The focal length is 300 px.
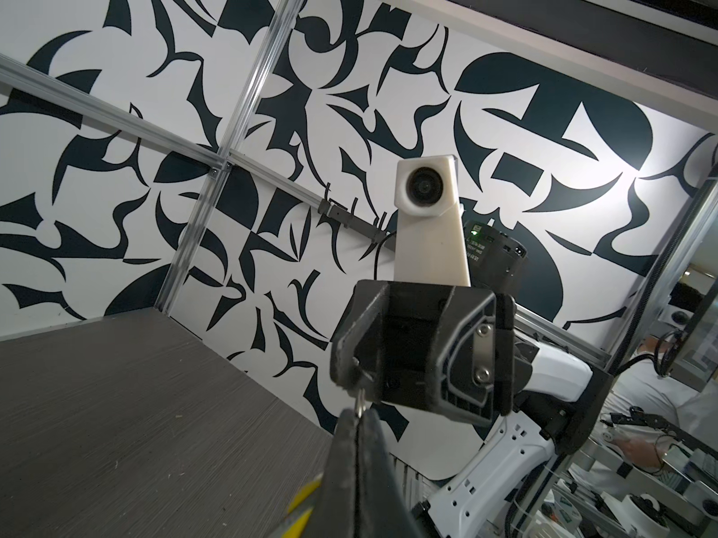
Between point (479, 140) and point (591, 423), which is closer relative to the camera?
point (591, 423)

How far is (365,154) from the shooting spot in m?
0.74

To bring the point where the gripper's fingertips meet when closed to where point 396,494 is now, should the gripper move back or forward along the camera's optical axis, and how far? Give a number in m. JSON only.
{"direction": "back", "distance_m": 0.033}

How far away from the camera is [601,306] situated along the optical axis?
65.2 cm

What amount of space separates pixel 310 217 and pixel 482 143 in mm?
443

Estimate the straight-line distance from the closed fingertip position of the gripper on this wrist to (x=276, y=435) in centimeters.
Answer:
62.9

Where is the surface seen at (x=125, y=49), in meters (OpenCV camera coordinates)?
(-0.406, -0.357, 0.503)

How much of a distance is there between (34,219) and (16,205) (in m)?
0.03

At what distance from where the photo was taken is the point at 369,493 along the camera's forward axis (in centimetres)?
6.2

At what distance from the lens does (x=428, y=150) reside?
71.2cm

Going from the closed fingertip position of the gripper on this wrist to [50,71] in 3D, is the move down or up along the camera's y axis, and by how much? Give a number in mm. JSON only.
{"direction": "up", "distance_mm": 324}

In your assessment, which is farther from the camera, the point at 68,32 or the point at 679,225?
the point at 679,225

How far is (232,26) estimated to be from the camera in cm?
65.8

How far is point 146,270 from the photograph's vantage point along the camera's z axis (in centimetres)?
77.3

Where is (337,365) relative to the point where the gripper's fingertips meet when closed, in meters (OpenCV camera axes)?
(-0.006, -0.014, 0.018)

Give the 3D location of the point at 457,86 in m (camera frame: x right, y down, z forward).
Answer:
(0.231, -0.401, 0.692)

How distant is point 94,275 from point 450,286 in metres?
0.79

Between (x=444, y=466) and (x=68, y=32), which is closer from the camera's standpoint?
(x=68, y=32)

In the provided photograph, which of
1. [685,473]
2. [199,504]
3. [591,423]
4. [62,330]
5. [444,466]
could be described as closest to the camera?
[591,423]

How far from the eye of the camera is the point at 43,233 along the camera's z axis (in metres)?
0.53

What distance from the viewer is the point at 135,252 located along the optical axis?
719 mm

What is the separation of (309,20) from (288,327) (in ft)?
2.47

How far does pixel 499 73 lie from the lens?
67.2cm

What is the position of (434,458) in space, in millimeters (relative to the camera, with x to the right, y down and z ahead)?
(183, 427, 747)

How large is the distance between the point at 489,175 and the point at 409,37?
0.37 metres

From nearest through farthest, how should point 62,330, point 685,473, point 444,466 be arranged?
1. point 685,473
2. point 62,330
3. point 444,466

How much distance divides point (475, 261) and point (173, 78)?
693 millimetres
